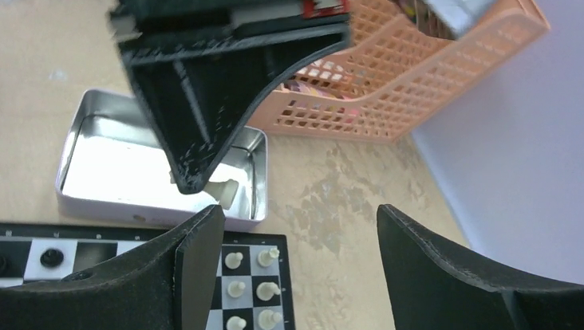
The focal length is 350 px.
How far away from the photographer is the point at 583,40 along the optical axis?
437 mm

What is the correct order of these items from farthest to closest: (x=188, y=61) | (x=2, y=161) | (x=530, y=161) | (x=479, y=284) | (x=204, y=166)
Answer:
(x=530, y=161) → (x=2, y=161) → (x=204, y=166) → (x=188, y=61) → (x=479, y=284)

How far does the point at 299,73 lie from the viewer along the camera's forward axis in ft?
1.663

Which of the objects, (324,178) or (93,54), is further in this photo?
(324,178)

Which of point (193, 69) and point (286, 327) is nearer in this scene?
point (193, 69)

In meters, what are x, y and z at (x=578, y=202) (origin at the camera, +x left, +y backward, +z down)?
(-0.401, -0.464, 0.052)

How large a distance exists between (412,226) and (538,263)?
55.0cm

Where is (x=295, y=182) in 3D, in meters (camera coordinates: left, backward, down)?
(-0.005, -0.463, 0.024)

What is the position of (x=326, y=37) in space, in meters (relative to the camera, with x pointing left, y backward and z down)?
(-0.015, -0.150, -0.054)

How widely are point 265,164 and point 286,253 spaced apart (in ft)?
0.343

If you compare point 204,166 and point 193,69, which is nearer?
point 193,69

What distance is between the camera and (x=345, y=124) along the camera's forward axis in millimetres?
508

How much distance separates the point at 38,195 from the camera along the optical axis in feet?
1.046

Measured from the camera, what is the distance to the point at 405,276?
0.107 meters

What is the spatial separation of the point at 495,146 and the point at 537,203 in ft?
0.348

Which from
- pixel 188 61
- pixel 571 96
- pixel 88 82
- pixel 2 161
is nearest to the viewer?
pixel 188 61

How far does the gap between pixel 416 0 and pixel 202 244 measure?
0.136 meters

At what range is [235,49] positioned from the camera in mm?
147

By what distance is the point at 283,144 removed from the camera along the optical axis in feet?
1.589

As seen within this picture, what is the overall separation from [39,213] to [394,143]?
501mm

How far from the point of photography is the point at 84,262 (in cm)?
29.8

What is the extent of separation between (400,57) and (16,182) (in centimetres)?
49.0

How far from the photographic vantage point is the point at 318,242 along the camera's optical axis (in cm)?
43.7
